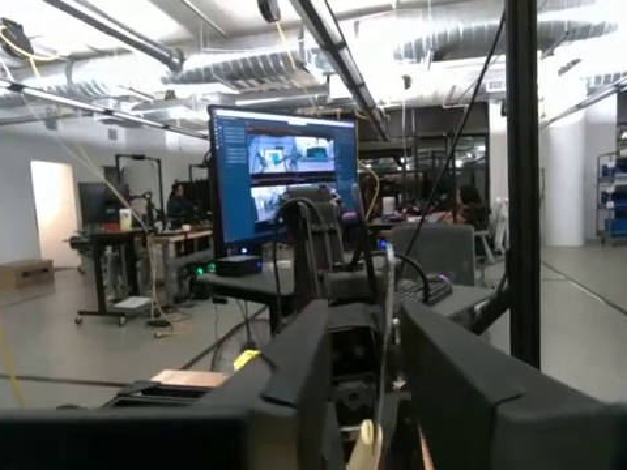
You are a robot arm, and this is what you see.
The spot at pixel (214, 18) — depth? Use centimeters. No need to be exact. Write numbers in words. four hundred twenty-two centimetres
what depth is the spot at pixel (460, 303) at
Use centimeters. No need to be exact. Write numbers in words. one hundred twenty-six centimetres
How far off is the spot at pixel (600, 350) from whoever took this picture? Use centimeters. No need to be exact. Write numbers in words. three hundred eighteen centimetres
